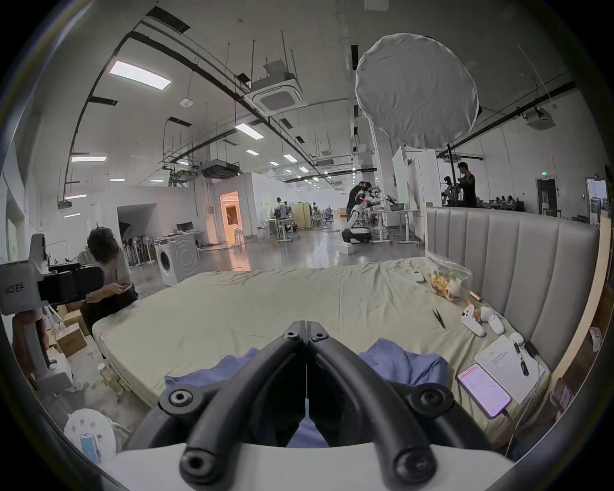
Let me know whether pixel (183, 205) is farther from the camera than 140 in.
yep

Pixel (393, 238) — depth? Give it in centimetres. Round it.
420

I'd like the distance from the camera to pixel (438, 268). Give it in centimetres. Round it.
58

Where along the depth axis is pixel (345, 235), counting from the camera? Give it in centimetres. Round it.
426

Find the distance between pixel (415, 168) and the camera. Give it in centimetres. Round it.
319

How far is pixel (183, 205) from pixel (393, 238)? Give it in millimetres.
8274

